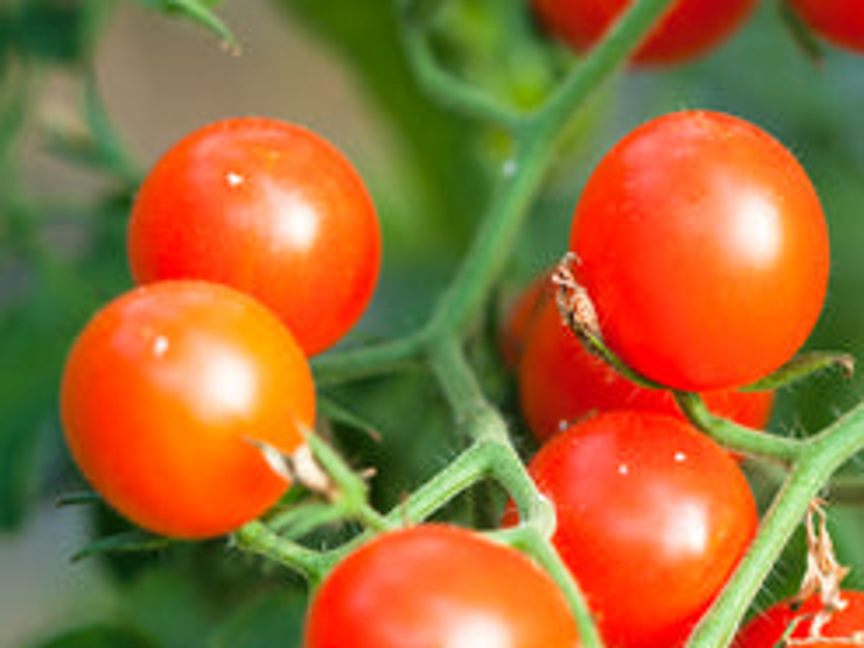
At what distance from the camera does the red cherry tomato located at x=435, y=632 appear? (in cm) 29 cm.
